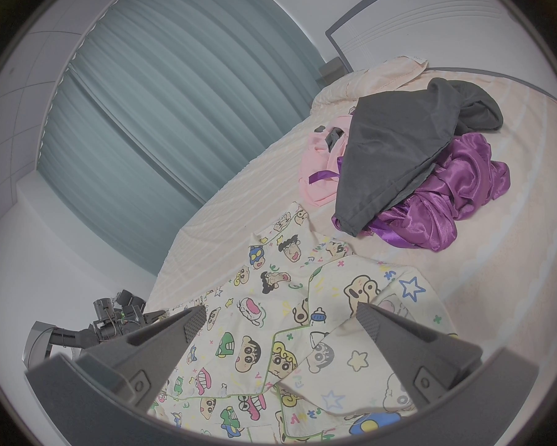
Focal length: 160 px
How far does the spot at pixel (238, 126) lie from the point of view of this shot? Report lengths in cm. 123.6
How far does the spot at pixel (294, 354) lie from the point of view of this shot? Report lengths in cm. 15.7
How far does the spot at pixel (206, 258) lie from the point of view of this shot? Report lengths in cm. 52.4
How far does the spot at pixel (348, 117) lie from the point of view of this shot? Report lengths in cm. 31.3
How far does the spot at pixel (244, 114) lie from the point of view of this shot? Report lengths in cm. 118.7
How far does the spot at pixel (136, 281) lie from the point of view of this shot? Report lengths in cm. 171.7
